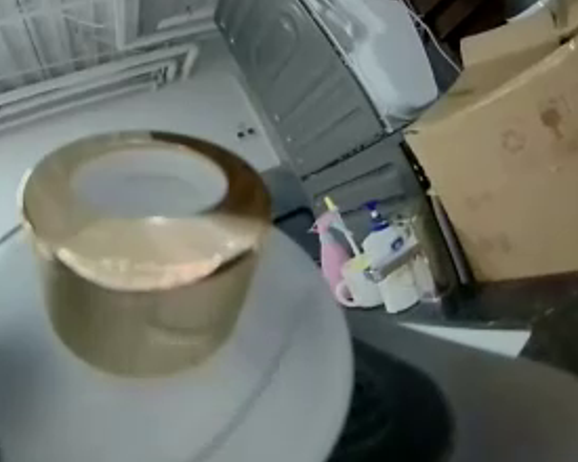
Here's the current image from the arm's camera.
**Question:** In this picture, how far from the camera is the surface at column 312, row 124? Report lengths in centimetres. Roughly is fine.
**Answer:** 113 cm or so.

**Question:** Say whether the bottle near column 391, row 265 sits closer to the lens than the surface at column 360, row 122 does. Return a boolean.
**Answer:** True

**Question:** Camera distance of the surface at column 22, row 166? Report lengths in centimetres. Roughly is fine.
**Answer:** About 185 cm.

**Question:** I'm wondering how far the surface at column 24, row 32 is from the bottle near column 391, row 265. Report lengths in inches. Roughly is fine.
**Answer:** 98 in

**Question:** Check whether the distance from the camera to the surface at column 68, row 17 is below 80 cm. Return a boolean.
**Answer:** False

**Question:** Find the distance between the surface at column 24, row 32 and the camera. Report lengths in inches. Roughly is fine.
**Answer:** Around 53 in.

